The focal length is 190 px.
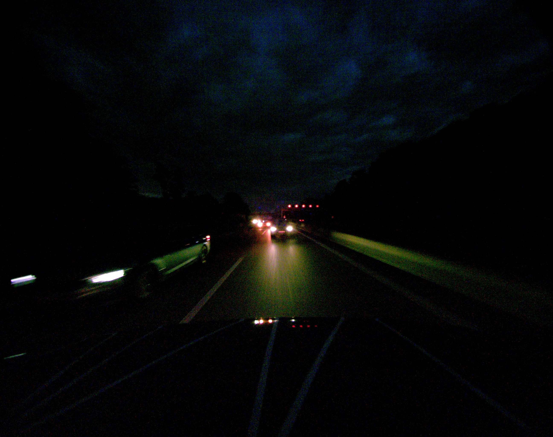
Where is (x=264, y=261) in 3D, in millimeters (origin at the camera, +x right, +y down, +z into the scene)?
(-510, 1608, 7603)

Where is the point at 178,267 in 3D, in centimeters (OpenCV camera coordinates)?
(-257, 119, 502)

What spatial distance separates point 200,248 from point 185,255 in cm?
113

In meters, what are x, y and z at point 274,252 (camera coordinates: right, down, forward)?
(-0.16, 1.56, 9.37)

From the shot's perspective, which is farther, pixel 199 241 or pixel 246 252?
pixel 246 252

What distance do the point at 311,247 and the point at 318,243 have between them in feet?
5.94

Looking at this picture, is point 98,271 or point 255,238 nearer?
point 98,271

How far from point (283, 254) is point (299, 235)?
9.95m

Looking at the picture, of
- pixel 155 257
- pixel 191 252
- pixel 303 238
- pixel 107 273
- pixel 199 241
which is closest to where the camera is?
pixel 107 273

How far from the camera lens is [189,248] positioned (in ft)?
19.0

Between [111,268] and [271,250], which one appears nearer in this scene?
[111,268]

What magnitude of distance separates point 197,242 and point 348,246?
697 cm

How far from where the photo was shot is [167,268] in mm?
4512

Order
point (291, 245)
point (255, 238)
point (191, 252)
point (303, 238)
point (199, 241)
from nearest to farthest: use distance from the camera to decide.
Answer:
1. point (191, 252)
2. point (199, 241)
3. point (291, 245)
4. point (303, 238)
5. point (255, 238)

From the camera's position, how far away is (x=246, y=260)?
309 inches

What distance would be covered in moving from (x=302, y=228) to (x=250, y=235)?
31.0 feet

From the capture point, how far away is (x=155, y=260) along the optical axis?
4206mm

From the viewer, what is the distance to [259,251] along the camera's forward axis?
9837 millimetres

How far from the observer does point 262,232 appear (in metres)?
22.6

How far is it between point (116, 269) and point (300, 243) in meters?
10.0

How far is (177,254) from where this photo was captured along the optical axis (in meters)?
5.01

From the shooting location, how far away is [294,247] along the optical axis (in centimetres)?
1097

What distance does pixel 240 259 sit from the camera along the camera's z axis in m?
8.11
